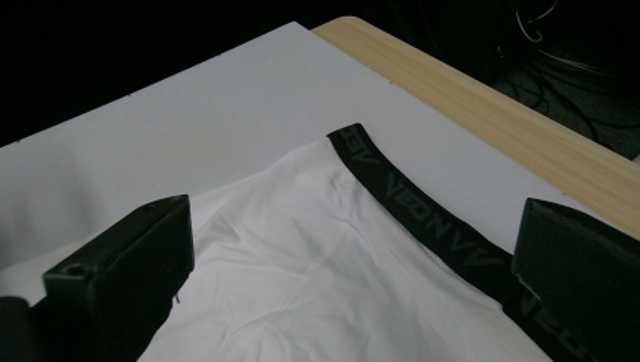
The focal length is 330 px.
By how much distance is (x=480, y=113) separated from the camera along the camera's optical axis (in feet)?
1.173

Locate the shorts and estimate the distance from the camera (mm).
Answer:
(302, 287), 232 mm

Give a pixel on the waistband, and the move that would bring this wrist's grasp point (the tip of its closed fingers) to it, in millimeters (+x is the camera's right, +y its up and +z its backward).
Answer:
(421, 216), offset (71, -19, -143)

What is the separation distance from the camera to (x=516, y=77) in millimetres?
1375

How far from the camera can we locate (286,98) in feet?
1.217

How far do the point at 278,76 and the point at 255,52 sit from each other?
0.226 feet

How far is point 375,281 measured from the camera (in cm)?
22.9

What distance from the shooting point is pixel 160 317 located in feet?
0.234

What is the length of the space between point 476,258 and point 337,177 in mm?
126

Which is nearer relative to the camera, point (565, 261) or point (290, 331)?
point (565, 261)

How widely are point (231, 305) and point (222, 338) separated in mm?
22

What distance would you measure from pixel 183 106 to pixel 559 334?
1.310ft

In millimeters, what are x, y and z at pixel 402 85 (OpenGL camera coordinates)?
(102, 119, -401)

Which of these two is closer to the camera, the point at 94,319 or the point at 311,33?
the point at 94,319

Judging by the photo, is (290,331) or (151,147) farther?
(151,147)

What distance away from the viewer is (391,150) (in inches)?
12.10

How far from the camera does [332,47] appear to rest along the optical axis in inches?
16.80

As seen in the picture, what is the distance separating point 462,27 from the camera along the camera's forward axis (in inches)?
49.16

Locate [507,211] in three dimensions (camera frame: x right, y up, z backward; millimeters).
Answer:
(149, -23, -257)
